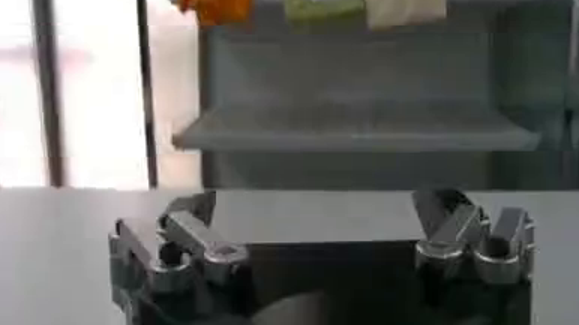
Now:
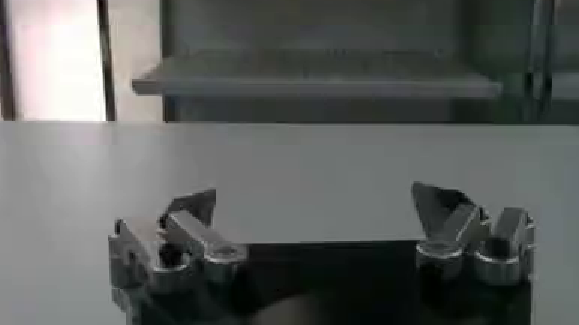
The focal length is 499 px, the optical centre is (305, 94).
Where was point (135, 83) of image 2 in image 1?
[174, 137]
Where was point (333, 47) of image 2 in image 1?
[368, 98]
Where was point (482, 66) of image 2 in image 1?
[519, 117]
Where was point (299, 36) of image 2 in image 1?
[333, 88]
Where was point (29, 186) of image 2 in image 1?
[77, 256]
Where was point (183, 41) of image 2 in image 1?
[221, 94]
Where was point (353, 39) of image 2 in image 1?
[387, 90]
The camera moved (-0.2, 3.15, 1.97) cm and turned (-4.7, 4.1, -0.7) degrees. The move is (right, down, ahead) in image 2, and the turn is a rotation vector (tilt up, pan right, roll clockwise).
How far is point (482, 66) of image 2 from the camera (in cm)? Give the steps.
Same point in image 1: (519, 117)
Lens distortion: small
Corrected for the turn = (519, 117) rotated by (4.7, -4.1, 0.7) degrees = (478, 78)
Disparity in y = 78 - 66 = 12 px
Pixels from centre = 78 - 94 = -16 px
Depth = (focal length · move down - pixels from centre · move ahead) / disparity = (499 · 3.15 - (-16) · 1.97) / 12 = (1571.85 - (-31.52)) / 12 = 1603.37 / 12 = 133.6 cm
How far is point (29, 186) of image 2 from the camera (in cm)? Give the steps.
Same point in image 1: (77, 256)
Lens distortion: small
Corrected for the turn = (77, 256) rotated by (4.7, -4.1, 0.7) degrees = (36, 214)
Disparity in y = 214 - 186 = 28 px
Pixels from centre = 214 - 94 = 120 px
Depth = (focal length · move down - pixels from centre · move ahead) / disparity = (499 · 3.15 - 120 · 1.97) / 28 = (1571.85 - 236.4) / 28 = 1335.45 / 28 = 47.7 cm
